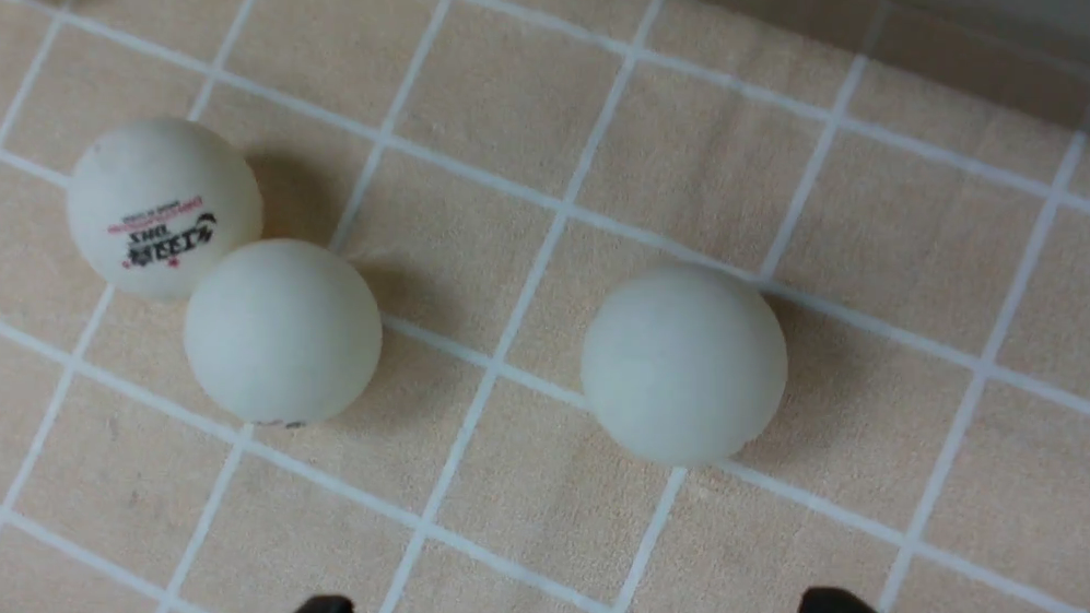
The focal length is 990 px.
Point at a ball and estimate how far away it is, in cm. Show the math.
Pixel: (164, 205)
Edges: (89, 261), (231, 145)
Span in the image = √((231 - 89)² + (261 - 145)²) = 183 px
Real span ≈ 3.8 cm
Depth = focal length · real span / span in the image = 990 · 3.8 / 183 = 20.6 cm
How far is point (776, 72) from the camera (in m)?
0.221
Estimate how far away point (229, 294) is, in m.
0.197
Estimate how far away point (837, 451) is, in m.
0.207
